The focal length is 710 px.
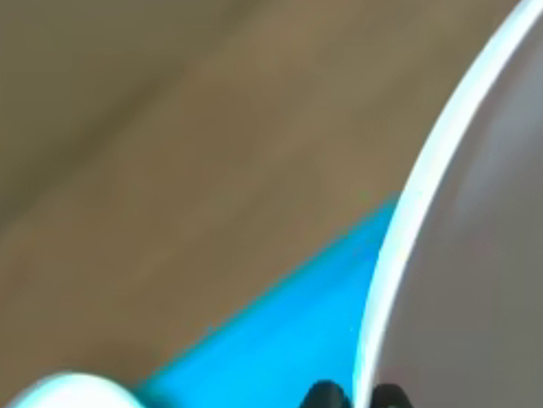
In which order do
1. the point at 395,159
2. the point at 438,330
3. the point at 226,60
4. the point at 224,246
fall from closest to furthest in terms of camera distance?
1. the point at 438,330
2. the point at 395,159
3. the point at 224,246
4. the point at 226,60

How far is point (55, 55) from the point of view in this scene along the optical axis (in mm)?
555

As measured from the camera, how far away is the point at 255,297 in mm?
452

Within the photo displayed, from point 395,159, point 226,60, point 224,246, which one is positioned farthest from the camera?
point 226,60

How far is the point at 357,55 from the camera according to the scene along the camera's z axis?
458 millimetres

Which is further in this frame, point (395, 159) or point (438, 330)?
point (395, 159)

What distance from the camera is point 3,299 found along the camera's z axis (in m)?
0.662

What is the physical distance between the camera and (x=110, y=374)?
20.68 inches

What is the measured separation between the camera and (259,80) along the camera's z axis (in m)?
0.518

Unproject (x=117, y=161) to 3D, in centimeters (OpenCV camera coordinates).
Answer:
(-12.6, -3.6, 61.2)

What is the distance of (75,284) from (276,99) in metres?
0.229

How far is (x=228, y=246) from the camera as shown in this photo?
19.01 inches

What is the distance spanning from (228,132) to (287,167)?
0.073m

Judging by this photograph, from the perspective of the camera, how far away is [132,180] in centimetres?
58.7

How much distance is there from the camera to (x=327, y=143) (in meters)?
0.452

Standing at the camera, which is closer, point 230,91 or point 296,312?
point 296,312

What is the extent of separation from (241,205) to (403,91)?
0.137 meters

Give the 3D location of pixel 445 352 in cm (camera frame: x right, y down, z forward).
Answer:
(2.6, 2.2, 10.5)

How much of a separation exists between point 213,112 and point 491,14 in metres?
0.228

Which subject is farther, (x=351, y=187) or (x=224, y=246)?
(x=224, y=246)

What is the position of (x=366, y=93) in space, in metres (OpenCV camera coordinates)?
(0.061, -0.070, 0.441)

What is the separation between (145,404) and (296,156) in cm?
18.7

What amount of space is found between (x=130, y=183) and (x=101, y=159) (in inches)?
2.29
